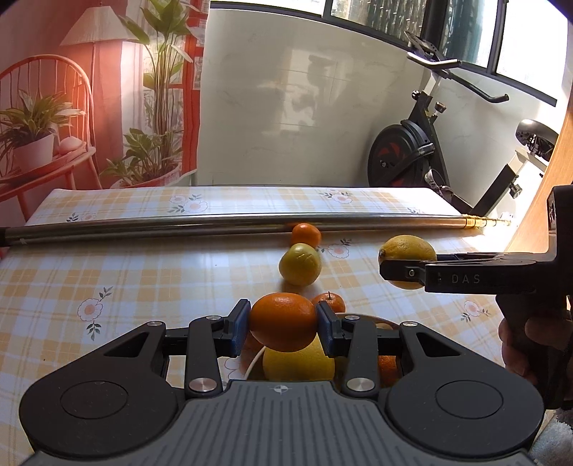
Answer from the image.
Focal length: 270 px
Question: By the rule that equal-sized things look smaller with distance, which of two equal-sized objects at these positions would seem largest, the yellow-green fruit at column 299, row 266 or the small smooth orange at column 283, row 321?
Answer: the small smooth orange

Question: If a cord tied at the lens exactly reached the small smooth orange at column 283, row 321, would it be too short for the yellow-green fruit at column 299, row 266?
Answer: yes

